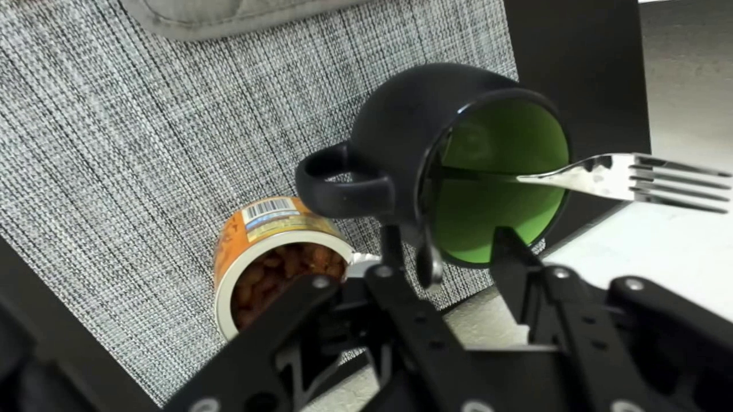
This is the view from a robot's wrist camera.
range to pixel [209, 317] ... 11.1 inches
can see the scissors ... no
